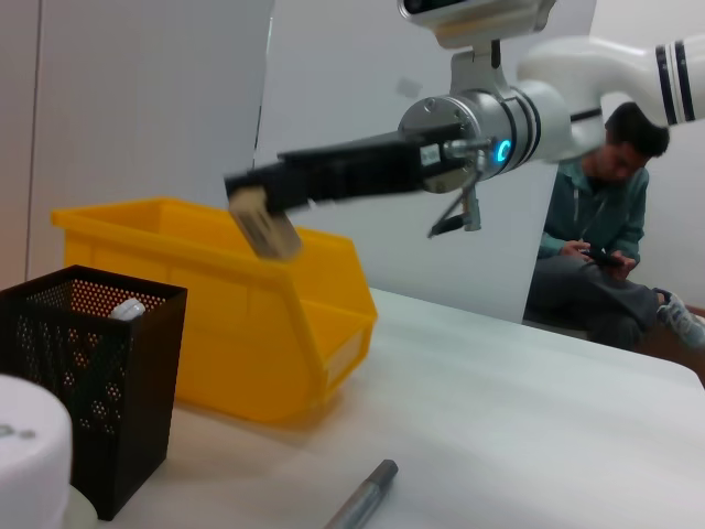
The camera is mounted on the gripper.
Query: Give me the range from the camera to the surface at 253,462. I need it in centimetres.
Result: 43.0 cm
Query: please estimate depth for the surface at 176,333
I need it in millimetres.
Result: 385 mm
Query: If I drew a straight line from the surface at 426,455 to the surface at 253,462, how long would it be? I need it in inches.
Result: 4.9 in
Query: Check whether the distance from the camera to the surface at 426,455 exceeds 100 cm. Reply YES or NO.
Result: NO
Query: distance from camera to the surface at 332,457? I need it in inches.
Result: 17.8 in
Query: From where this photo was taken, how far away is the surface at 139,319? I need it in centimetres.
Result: 33.0 cm
